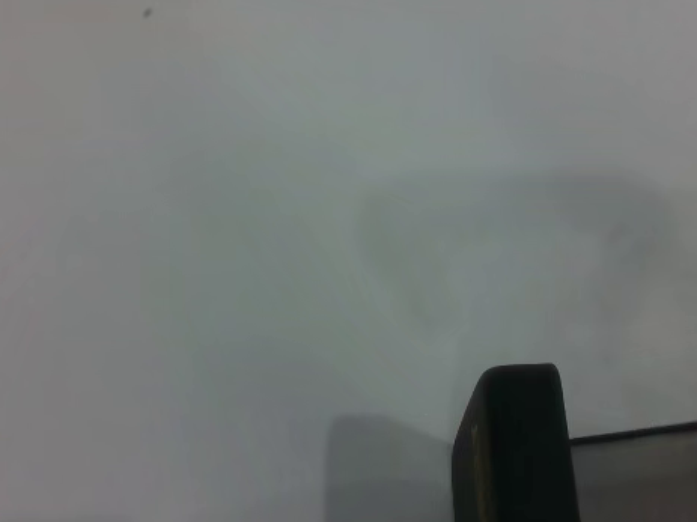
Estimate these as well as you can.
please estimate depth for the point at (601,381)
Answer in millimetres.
It's about 287mm away.
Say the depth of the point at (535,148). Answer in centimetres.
Looks like 32.8cm.
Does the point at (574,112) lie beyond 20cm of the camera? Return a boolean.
true
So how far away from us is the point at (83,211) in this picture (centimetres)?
Estimated at 29.5cm.
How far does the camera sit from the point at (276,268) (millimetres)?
About 293mm.
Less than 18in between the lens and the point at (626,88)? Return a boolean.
true
